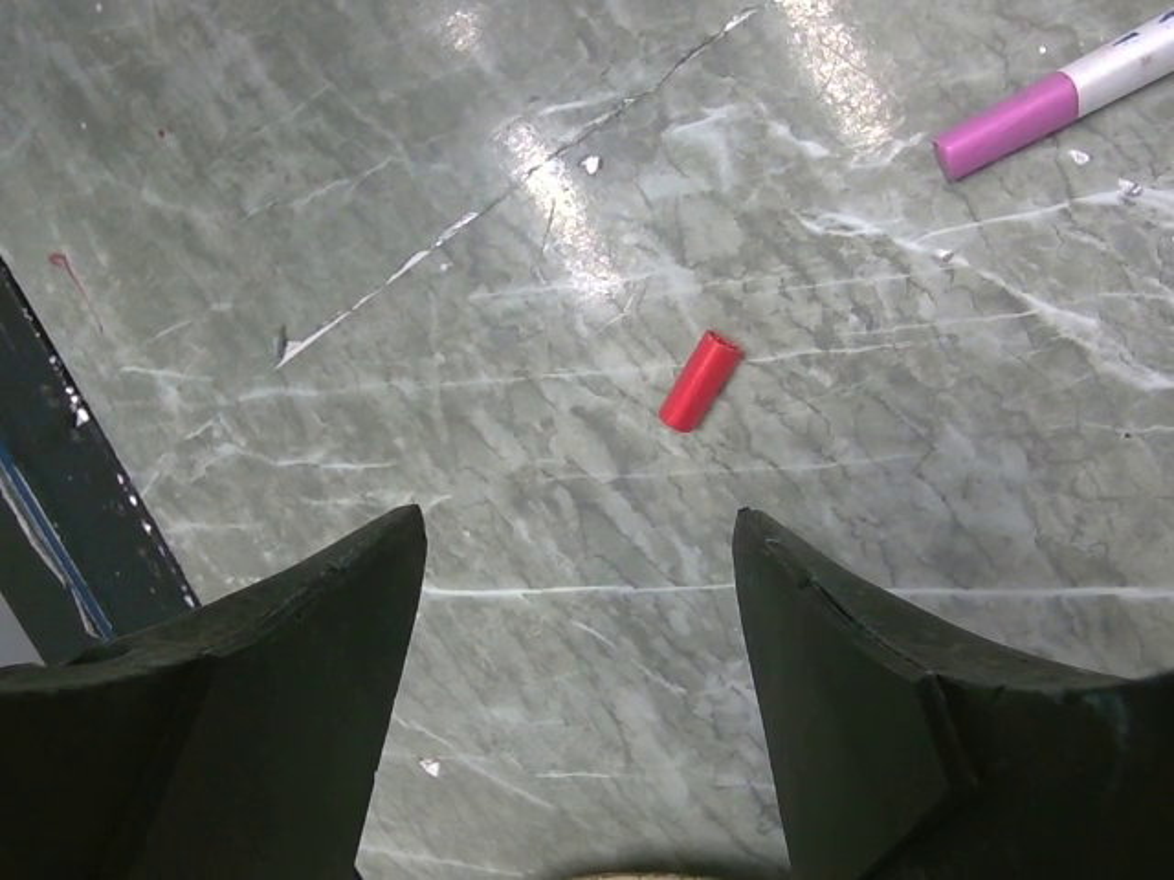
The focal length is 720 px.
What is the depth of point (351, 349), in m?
0.266
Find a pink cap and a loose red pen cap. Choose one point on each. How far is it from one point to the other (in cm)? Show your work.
Pink cap: at (1028, 114), depth ≈ 17.2 cm
Loose red pen cap: at (697, 380), depth ≈ 21.6 cm
Gap in the image plane ≈ 9.6 cm
Depth gap = 21.6 - 17.2 = 4.4 cm
Total distance = sqrt(gap in the image plane^2 + depth gap^2) = sqrt(9.6^2 + 4.4^2) = 10.6 cm
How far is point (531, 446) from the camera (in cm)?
24.9
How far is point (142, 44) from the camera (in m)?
0.267
